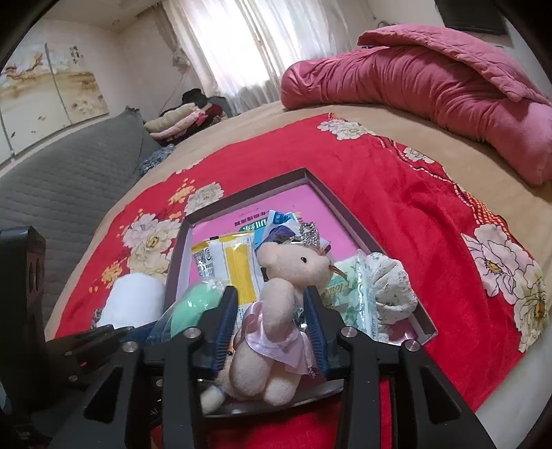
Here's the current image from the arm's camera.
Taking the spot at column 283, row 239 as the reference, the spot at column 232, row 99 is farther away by 205.4 centimetres.
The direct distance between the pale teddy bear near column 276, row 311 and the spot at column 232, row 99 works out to 284.8 centimetres.
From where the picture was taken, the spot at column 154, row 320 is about 18.5 centimetres away.
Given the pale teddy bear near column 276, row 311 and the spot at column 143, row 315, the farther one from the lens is the spot at column 143, row 315.
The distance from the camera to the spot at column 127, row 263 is 37.7 centimetres.
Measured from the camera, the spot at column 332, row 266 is 13.3 centimetres away.
